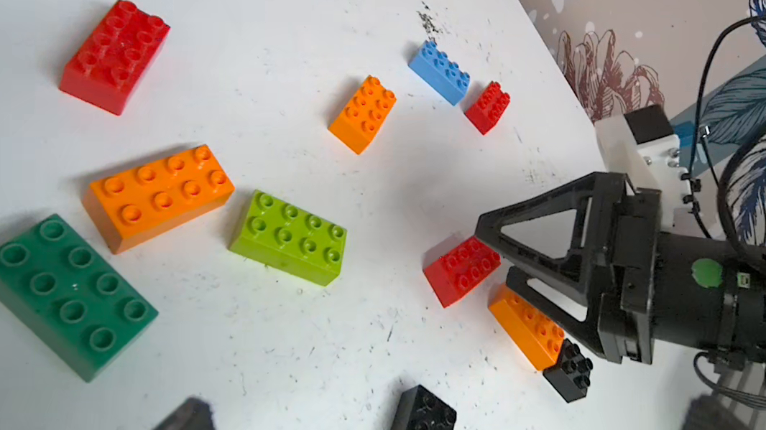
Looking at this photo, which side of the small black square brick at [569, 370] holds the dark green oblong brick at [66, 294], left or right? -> left
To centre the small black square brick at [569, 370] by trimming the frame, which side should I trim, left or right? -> left
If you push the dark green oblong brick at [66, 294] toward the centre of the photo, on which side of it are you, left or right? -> left
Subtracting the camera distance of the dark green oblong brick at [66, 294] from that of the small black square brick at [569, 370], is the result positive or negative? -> positive
